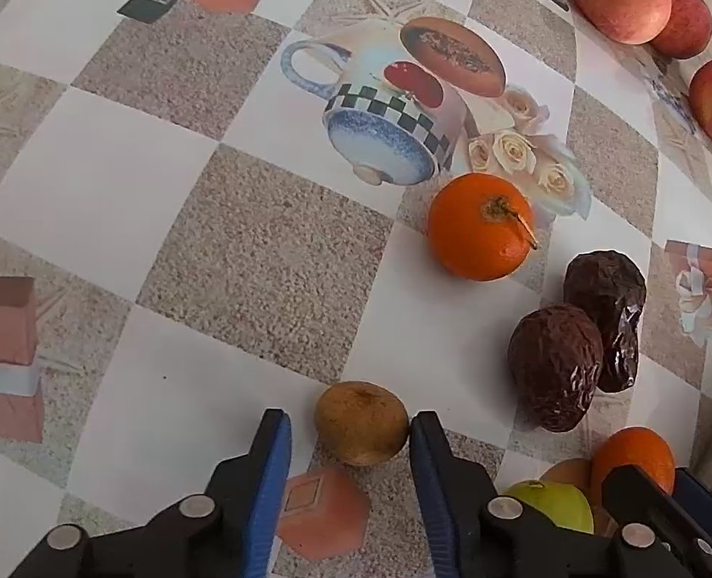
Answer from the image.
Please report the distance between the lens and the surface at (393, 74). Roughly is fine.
0.17 meters.
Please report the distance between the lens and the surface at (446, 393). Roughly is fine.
0.15 meters.
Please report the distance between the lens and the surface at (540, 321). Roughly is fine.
0.14 meters.
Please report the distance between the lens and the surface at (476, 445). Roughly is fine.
0.15 meters.
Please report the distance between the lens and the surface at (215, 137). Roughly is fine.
0.14 meters.
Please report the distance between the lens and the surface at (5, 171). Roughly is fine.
0.12 meters.
